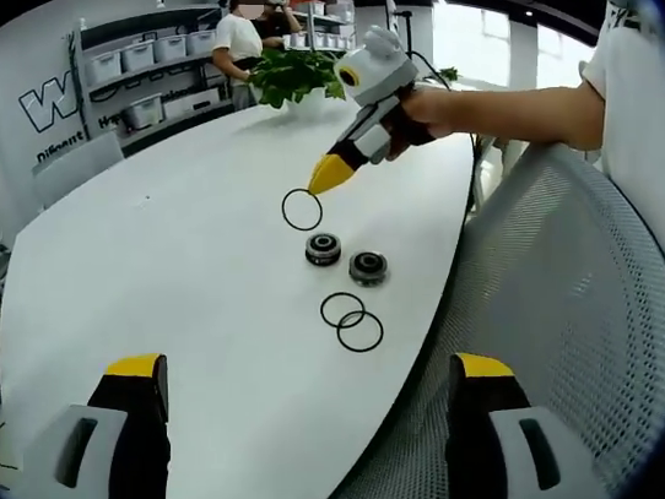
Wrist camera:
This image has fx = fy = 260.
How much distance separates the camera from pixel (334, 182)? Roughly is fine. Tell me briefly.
The camera is 10 inches from pixel (334, 182).

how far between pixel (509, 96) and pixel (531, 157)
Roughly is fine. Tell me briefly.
Around 3 inches, point to point.

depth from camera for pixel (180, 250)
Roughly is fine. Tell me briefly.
The camera is 13 inches from pixel (180, 250).

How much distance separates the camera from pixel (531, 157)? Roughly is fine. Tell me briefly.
Close to 10 inches.

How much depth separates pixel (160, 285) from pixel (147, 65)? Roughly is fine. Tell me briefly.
Just about 41 inches.

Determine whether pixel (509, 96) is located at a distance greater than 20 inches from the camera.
No

